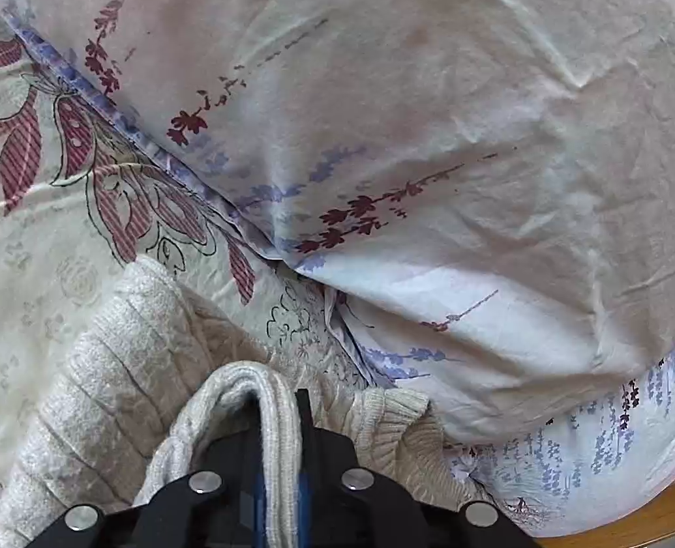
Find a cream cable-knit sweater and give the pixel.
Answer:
(124, 375)

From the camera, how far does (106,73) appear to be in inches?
3.84

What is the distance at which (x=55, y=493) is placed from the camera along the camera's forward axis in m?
0.06

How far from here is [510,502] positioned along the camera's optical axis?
36.2cm

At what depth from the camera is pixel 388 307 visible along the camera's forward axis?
15.5 centimetres

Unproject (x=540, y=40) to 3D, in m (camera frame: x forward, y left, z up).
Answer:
(0.081, -0.055, 0.061)

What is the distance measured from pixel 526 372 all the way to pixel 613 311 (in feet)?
0.17

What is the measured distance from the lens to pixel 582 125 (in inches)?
3.79

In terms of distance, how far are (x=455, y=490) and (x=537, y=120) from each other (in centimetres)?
29.3

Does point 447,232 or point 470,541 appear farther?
point 447,232

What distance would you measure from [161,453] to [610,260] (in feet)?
0.54

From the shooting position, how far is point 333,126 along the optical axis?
10.4 centimetres

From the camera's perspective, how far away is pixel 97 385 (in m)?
0.07

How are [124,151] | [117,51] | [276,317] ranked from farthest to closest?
1. [276,317]
2. [124,151]
3. [117,51]

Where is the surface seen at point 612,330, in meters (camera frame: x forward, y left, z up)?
(0.158, -0.133, -0.023)

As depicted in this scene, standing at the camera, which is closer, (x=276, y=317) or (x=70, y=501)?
(x=70, y=501)

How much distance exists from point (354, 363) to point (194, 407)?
0.12 meters

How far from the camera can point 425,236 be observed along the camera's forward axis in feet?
0.45
